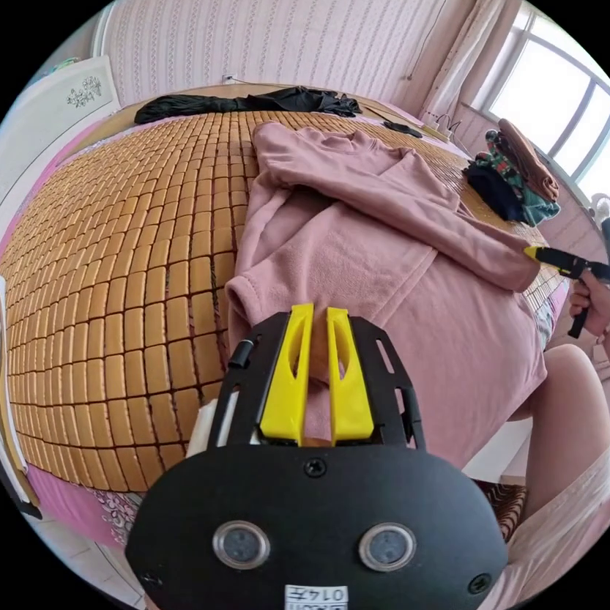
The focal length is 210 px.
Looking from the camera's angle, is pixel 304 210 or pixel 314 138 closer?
pixel 304 210

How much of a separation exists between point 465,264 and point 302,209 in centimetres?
26.5

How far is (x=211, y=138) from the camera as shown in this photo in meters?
0.368

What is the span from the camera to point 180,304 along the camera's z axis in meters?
0.185

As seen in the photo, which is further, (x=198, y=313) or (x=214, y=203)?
(x=214, y=203)

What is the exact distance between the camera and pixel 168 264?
0.202 m

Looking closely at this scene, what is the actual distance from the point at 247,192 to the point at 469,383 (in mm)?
394

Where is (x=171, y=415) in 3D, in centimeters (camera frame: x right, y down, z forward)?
(-11.6, 9.3, 14.1)

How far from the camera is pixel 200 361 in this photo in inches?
6.52

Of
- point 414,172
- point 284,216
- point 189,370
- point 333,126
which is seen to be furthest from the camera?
point 333,126

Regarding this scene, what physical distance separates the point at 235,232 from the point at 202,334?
0.416ft

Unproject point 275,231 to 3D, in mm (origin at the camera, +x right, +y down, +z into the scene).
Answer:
(-36, -89, 238)

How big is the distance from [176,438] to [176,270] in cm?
16.3

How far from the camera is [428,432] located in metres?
0.161

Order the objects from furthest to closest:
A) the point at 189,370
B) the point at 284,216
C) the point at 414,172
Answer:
the point at 414,172, the point at 284,216, the point at 189,370

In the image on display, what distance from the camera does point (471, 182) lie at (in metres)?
0.539

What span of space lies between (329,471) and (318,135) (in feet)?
1.825

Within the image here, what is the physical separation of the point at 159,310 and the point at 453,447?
343 millimetres

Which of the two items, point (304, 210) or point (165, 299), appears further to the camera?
point (304, 210)

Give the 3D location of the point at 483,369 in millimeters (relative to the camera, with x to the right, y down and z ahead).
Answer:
(229, 85, 195)

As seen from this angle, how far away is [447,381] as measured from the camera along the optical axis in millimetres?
184

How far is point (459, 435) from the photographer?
6.36 inches

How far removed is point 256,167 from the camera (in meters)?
0.314
